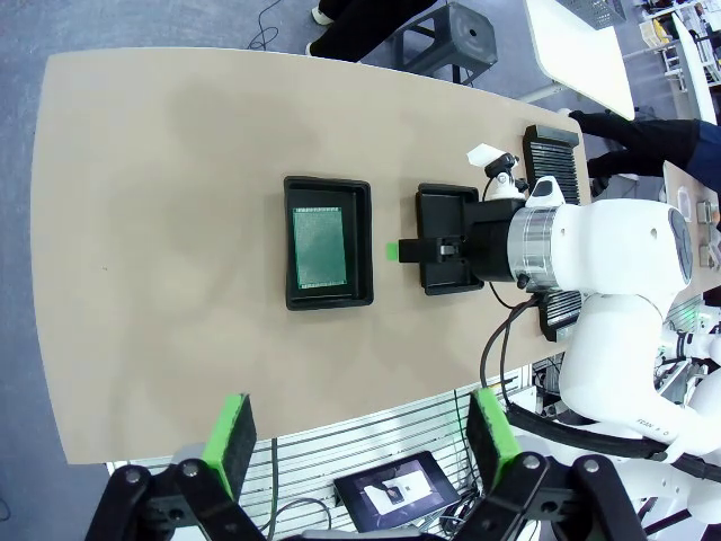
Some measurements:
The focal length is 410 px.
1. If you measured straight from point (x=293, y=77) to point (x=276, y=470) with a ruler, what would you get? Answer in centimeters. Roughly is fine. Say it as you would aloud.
Sixty-eight centimetres.
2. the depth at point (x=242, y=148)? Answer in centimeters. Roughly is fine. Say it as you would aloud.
Fifty-five centimetres.
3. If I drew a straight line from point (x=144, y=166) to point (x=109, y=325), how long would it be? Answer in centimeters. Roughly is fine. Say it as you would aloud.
Twenty-two centimetres.
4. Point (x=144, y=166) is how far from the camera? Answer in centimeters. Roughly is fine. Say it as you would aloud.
Forty-nine centimetres.
